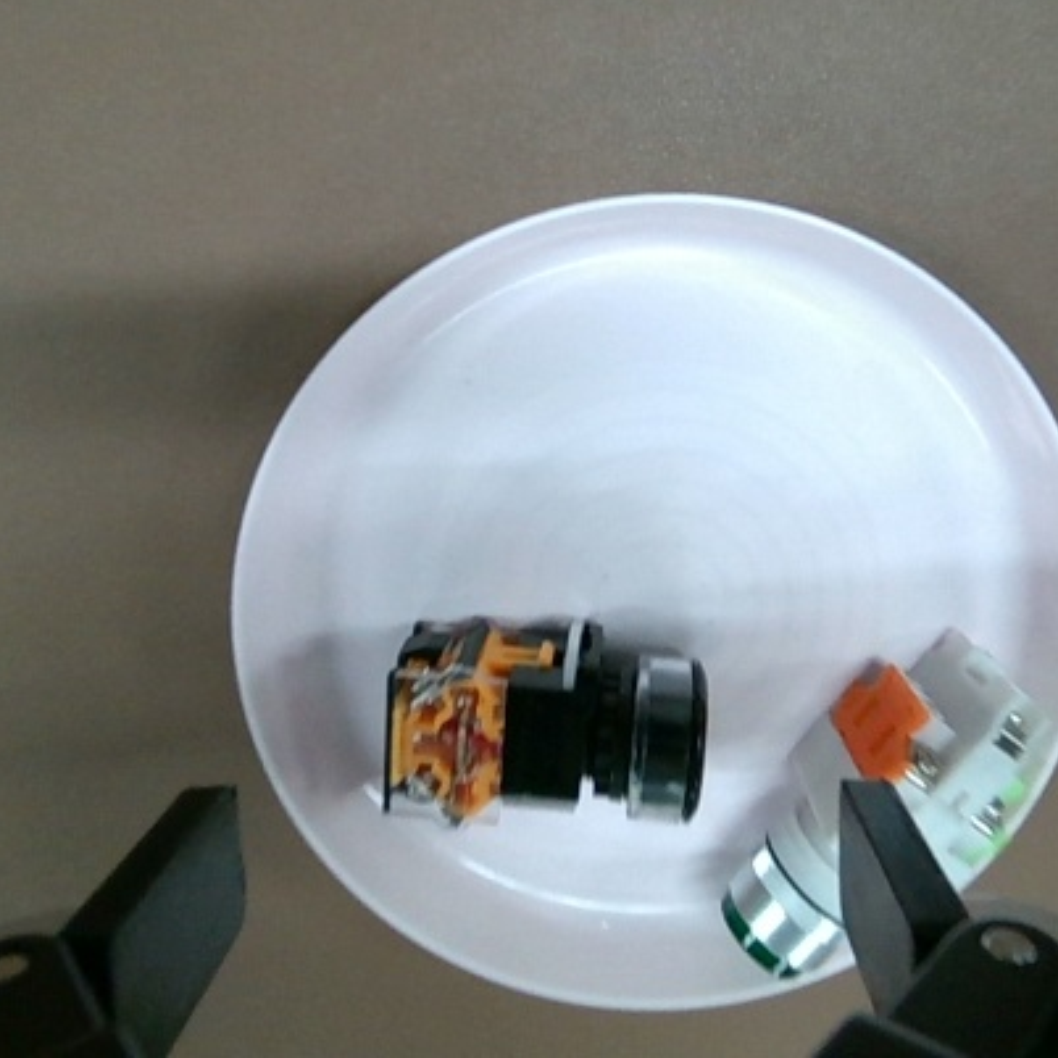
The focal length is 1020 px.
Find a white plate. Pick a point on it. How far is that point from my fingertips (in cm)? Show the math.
Where the fingertips would meet: pixel (538, 801), depth ≈ 16.4 cm
White plate: pixel (701, 425), depth ≈ 22.4 cm
Ahead = object depth - fingertip depth = 22.4 - 16.4 = 6.0 cm
Right of the fingertips ≈ 3.2 cm
Down from the fingertips ≈ -6.1 cm
Straight-line distance = √(ahead² + right² + down²) = √(6.0² + 3.2² + (-6.1)²) = 9.1 cm
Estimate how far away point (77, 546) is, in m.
0.229
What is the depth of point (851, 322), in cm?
21.7
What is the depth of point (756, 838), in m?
0.240
